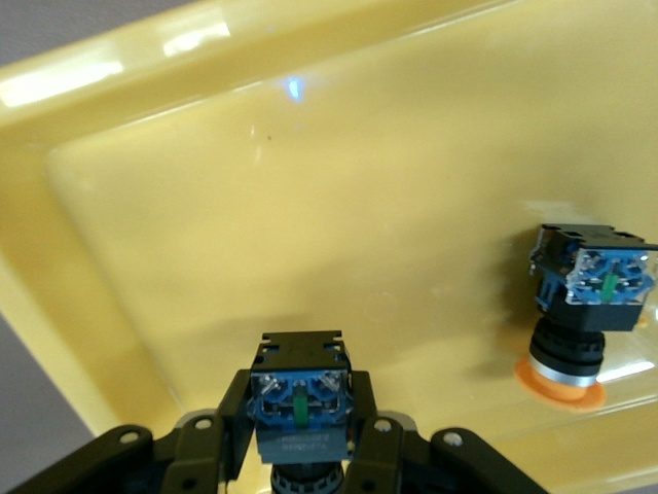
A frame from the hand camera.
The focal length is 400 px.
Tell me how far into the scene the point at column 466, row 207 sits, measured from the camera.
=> 17.4 cm
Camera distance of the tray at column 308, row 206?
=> 17.0 cm
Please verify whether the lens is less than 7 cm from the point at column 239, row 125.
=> No
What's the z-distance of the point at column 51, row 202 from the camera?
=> 15.8 cm
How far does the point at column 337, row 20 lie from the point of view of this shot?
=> 12.3 cm
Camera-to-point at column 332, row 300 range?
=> 18.8 cm
